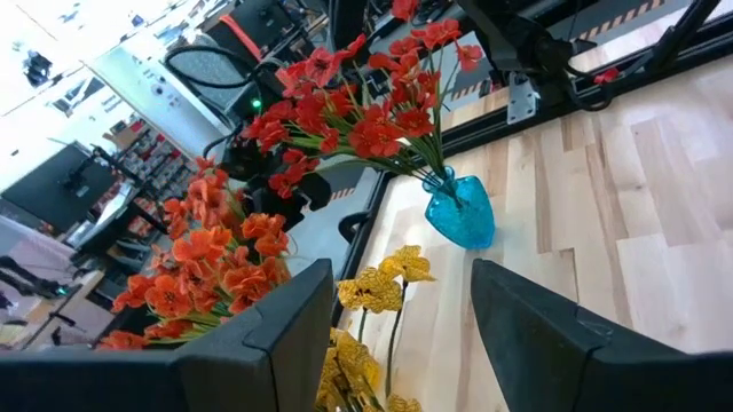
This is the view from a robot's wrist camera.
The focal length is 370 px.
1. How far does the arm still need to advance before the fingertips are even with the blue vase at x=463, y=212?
Around 0.366 meters
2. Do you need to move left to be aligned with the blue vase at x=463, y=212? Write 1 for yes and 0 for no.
0
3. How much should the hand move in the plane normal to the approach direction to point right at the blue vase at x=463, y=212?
Right 0.112 meters, down 0.117 meters
